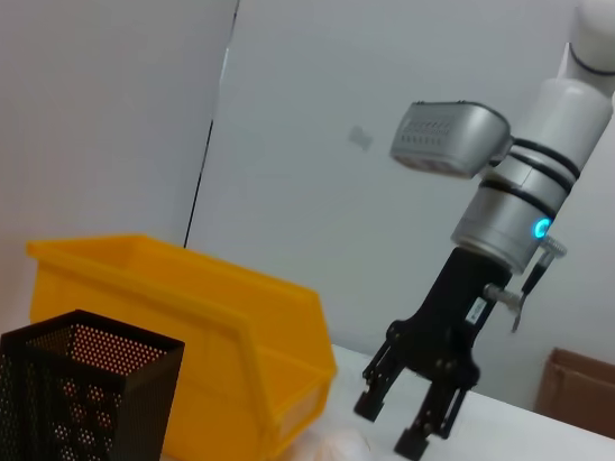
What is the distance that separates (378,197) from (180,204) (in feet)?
0.842

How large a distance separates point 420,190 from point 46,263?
0.495 meters

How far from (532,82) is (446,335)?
0.419 m

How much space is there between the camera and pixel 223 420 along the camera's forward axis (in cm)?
45.6

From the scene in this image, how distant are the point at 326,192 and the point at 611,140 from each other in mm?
2375

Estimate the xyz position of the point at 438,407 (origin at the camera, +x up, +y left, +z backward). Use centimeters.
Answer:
(-13.2, -9.7, -51.0)

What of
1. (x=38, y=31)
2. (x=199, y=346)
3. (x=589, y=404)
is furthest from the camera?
(x=589, y=404)

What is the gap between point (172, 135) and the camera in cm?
81.8

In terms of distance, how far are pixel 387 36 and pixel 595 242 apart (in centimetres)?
240.5

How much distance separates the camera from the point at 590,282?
297.8cm

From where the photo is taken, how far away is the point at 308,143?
88.1cm

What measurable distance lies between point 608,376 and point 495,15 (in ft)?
8.260

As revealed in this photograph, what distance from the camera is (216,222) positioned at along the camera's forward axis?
92.1 centimetres

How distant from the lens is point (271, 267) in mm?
909

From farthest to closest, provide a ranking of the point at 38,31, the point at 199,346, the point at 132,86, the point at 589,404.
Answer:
the point at 589,404
the point at 132,86
the point at 38,31
the point at 199,346

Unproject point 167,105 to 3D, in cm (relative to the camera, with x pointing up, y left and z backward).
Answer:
(14.4, 16.2, -79.1)

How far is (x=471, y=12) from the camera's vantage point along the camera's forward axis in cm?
82.1

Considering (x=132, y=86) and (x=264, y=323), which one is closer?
(x=264, y=323)

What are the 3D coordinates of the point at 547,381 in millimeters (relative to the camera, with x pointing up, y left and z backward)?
(-592, -932, -2713)

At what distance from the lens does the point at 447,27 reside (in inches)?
32.60

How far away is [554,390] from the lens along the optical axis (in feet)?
8.640

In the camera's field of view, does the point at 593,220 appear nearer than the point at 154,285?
No
